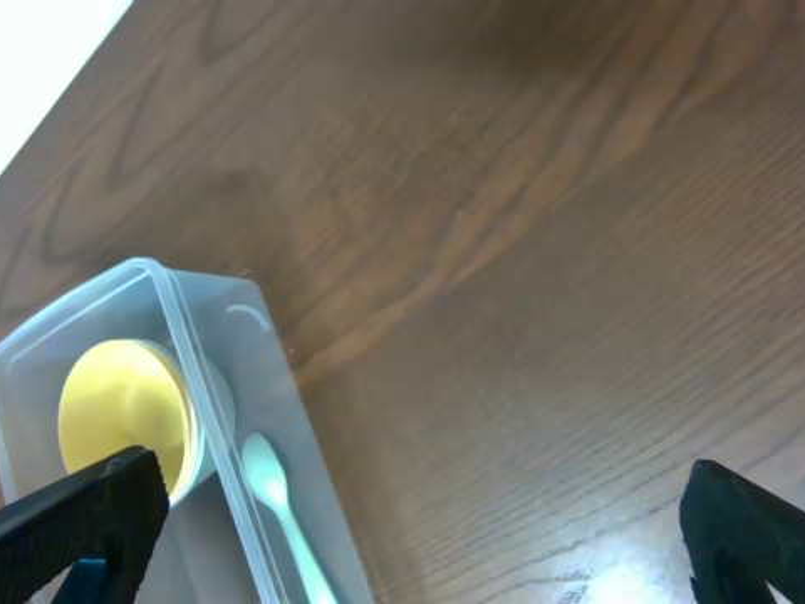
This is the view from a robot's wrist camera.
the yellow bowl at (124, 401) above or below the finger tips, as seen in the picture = above
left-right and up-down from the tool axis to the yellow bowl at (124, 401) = left by 8 in; down by 6 in
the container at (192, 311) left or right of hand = left
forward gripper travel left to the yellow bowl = 9 in
